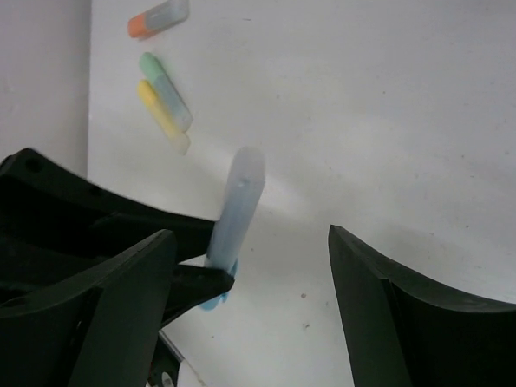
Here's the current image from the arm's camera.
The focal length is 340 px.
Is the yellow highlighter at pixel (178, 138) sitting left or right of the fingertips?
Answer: Left
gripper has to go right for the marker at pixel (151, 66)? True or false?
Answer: False
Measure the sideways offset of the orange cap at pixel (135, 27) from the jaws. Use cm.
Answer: 15.1 centimeters to the left
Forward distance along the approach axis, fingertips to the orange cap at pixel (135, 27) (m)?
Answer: Approx. 0.346 meters
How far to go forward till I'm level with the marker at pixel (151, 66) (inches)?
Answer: Approx. 11.7 inches
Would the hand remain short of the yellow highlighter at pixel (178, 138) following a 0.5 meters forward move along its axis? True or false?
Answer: False
